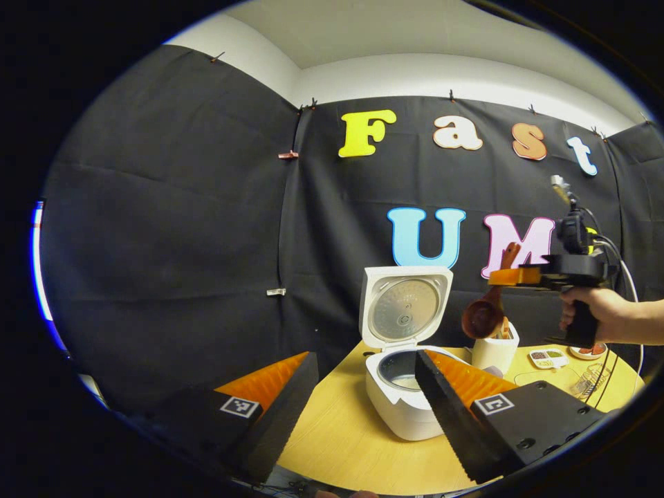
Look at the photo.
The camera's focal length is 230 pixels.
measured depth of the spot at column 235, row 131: 0.74 meters
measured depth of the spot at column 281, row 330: 1.02 meters
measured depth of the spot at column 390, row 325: 0.53 meters
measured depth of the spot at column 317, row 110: 1.07 meters
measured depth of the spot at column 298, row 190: 1.07 meters
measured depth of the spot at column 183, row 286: 0.61 meters
